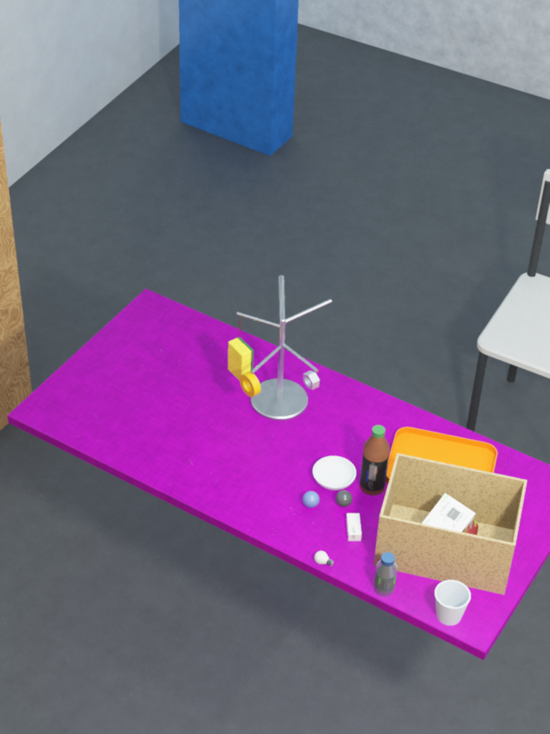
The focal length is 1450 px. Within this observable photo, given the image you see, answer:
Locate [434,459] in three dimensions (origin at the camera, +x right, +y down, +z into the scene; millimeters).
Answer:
(390, 225, 3550)

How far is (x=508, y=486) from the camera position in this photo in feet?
10.827

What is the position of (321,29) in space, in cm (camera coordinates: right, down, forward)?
(21.0, -152.9, 658.2)

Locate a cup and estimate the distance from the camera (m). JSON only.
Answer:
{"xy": [451, 601], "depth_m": 3.213}

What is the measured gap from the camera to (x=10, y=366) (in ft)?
14.984

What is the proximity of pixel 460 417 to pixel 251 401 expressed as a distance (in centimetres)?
129.9

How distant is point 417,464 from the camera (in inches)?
131.01

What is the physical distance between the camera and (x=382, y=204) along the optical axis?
221.49 inches

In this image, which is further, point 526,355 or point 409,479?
point 526,355

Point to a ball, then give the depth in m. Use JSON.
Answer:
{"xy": [344, 498], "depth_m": 3.403}

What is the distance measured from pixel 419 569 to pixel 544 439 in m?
1.565

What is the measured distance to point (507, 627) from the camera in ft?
13.636

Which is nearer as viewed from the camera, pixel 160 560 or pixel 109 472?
pixel 109 472

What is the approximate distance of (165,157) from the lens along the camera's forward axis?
5.813m

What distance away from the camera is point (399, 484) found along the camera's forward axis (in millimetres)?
3387

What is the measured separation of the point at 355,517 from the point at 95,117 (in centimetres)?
310.9

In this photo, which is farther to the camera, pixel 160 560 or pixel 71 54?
pixel 71 54

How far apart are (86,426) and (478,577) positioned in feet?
3.423

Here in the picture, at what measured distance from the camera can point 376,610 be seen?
418.7cm
